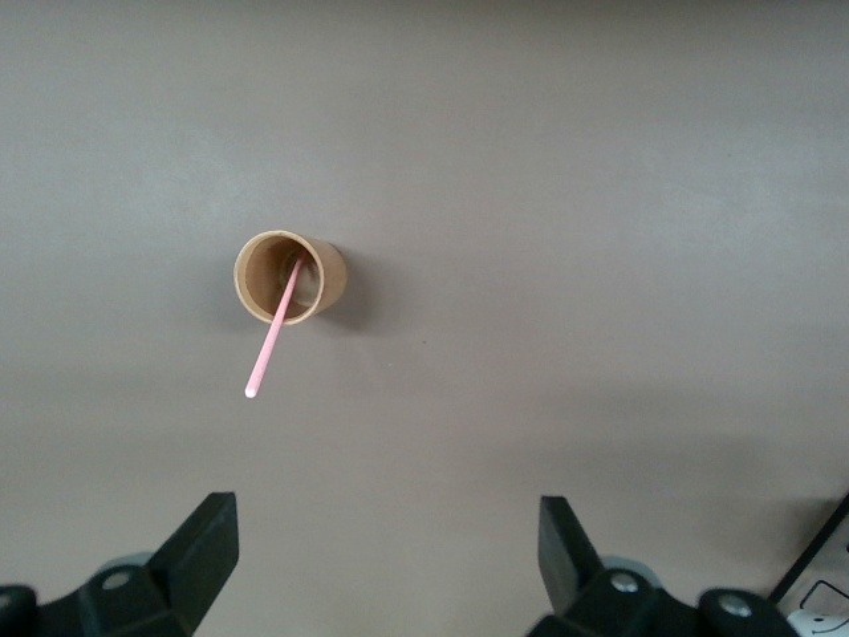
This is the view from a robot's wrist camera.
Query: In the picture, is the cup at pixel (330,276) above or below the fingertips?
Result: The cup at pixel (330,276) appears above the fingertips in the picture.
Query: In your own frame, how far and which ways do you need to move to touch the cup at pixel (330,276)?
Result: Move the gripper 0.078 m to the left, 0.063 m up and 0.333 m forward.
